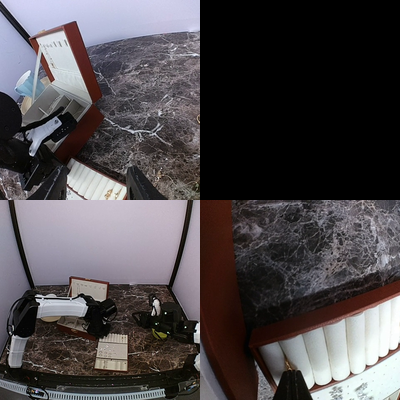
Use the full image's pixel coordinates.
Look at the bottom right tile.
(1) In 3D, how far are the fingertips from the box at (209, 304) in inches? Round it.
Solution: 3 inches.
